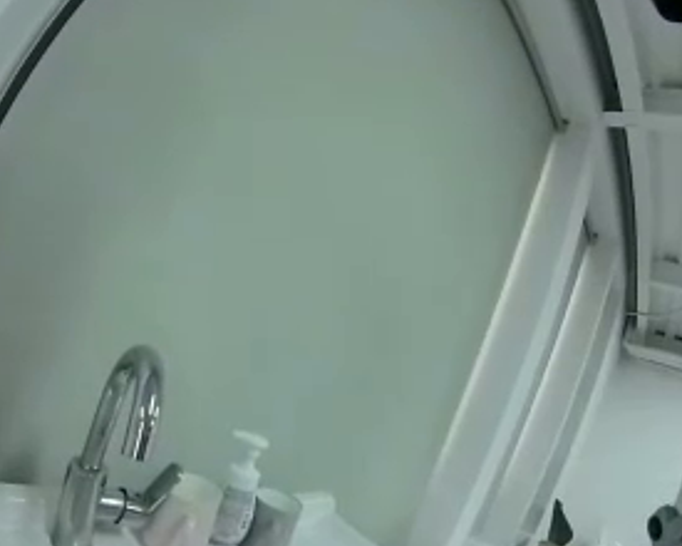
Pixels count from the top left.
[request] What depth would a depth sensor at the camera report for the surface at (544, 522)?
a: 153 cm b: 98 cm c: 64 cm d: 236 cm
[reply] d: 236 cm
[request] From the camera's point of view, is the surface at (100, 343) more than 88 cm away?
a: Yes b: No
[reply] b: No
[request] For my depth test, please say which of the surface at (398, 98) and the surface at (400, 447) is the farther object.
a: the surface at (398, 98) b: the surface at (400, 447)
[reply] b: the surface at (400, 447)
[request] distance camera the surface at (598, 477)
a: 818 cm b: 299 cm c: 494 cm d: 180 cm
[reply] b: 299 cm
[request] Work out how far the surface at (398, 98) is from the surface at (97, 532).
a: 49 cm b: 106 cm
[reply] b: 106 cm
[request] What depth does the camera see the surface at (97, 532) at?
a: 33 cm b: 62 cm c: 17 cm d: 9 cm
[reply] a: 33 cm
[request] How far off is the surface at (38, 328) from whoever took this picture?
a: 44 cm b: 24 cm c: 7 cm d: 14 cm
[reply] a: 44 cm
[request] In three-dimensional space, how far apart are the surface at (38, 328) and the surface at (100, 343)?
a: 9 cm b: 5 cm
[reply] a: 9 cm
